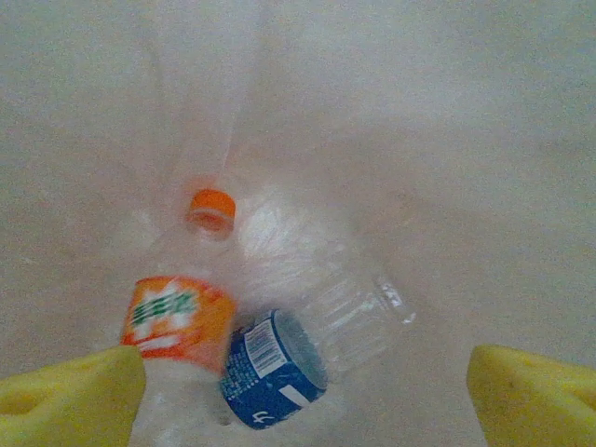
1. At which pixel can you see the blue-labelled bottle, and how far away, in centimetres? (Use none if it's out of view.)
[276, 368], 20.4 cm
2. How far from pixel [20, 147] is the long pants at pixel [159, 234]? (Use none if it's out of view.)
none
